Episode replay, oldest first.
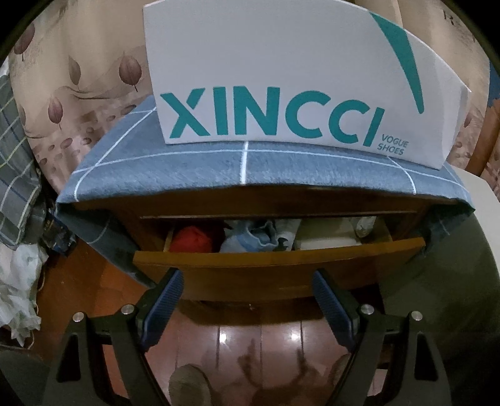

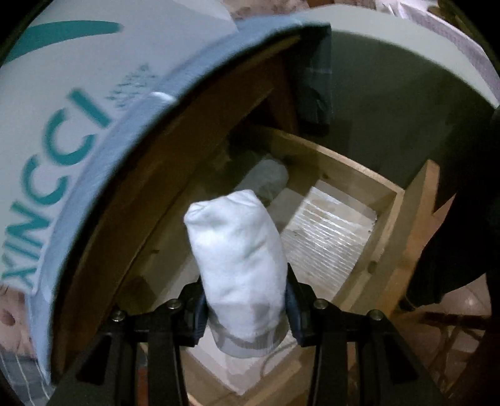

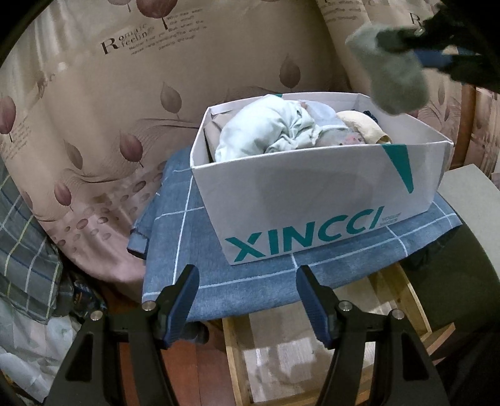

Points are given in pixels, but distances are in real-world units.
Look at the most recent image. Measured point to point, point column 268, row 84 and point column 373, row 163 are 14.7 in apart.
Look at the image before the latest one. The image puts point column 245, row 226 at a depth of 3.3 in.
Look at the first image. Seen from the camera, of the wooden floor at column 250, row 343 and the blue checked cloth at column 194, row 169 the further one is the wooden floor.
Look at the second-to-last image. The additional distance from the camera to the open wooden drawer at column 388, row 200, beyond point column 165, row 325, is 4.0 in.
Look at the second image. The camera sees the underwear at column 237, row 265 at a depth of 3.3 in.
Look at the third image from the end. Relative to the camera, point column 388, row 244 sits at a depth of 7.4 in.
